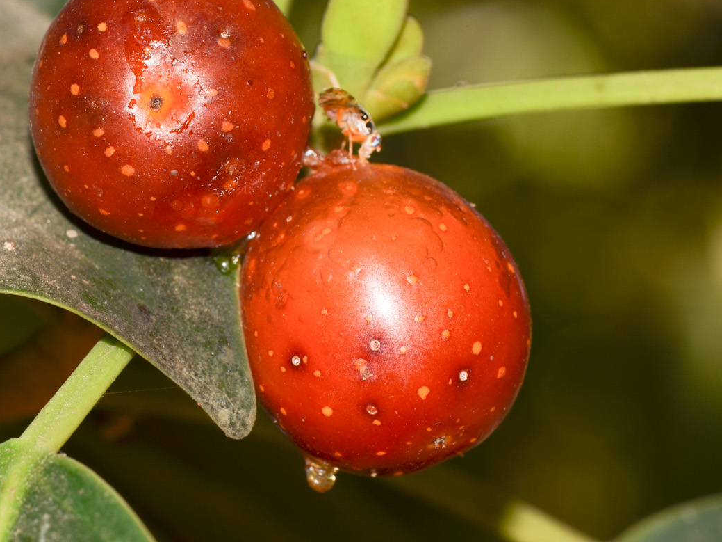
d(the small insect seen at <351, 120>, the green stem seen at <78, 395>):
2cm
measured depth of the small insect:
7cm
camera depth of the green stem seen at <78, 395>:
7cm
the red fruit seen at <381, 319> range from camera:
7cm
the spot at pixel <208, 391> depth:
7cm
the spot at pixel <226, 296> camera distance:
7cm
